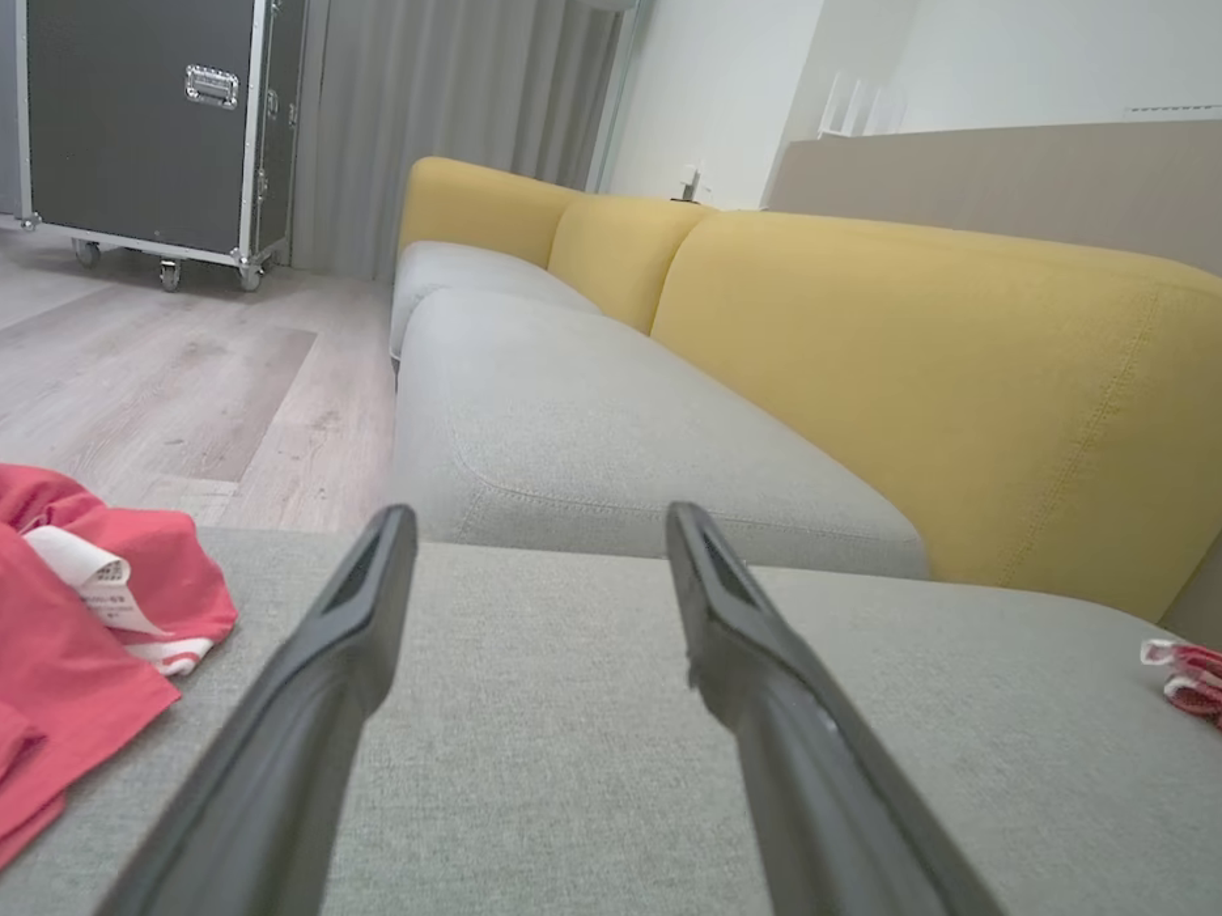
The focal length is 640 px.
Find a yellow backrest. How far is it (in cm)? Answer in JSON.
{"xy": [1039, 384], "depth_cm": 66.9}
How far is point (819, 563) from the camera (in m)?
0.666
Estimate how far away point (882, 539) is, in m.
0.700
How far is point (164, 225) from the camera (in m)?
2.147
